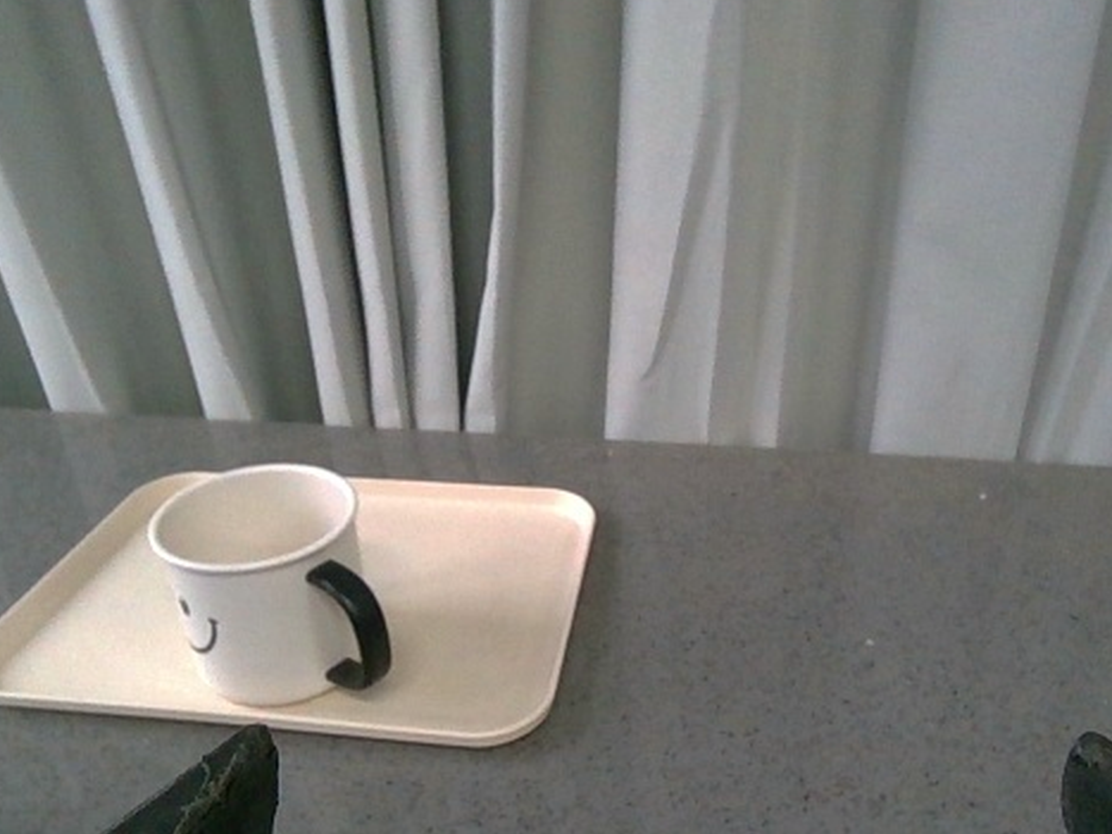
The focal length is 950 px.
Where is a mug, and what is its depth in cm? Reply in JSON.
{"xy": [263, 615], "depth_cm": 42.8}
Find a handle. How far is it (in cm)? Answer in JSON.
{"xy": [341, 582], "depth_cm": 42.7}
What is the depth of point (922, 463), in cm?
67.0
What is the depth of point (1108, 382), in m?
0.609
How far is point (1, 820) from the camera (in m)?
0.404
